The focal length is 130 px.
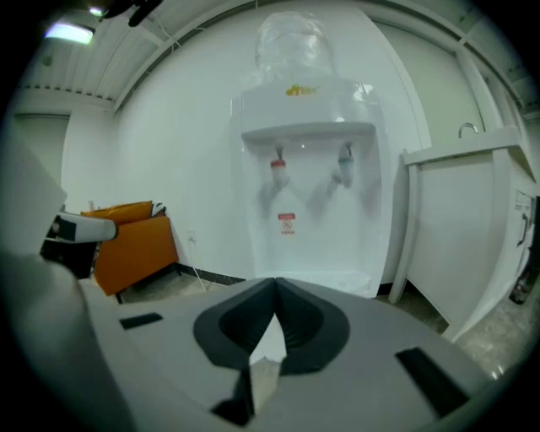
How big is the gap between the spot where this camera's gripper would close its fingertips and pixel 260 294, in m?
0.026

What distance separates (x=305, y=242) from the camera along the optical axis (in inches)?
10.02

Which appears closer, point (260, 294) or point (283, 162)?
point (260, 294)

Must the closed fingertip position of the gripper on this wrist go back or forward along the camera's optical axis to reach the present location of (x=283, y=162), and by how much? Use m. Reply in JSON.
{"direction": "forward", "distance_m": 0.086}

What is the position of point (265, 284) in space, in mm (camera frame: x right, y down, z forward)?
(-6, 56, 94)

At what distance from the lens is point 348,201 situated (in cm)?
22.3

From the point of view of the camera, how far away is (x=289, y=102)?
18.1 centimetres

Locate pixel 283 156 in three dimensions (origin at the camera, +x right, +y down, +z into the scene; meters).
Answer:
(0.019, -0.113, 0.235)

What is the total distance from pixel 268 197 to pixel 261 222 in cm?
5.3

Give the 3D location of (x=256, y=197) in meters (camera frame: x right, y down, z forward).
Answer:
(-0.034, -0.035, 0.252)

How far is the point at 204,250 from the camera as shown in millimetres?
835

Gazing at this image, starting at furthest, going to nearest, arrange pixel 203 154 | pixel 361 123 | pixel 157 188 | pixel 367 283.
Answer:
pixel 157 188
pixel 203 154
pixel 367 283
pixel 361 123

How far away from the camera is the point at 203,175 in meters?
0.726

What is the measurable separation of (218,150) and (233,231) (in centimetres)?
48.9

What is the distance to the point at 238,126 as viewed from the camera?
8.30 inches

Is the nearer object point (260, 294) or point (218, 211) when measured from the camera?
point (260, 294)

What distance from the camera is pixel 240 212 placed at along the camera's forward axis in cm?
24.8

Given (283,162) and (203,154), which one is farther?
(203,154)

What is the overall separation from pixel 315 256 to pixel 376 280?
0.143m

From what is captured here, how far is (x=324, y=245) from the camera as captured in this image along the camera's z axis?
246 millimetres

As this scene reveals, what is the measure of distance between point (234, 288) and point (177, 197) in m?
1.034

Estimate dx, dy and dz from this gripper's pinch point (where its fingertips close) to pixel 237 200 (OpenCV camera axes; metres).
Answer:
(-0.064, -0.081, 0.139)

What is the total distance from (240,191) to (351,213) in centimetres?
21.9

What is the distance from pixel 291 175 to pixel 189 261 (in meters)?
1.100

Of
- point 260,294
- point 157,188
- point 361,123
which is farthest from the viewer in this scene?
point 157,188

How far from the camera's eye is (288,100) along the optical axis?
181 millimetres

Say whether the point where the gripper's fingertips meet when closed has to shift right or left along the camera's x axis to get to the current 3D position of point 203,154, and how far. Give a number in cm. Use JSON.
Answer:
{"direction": "left", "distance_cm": 43.0}
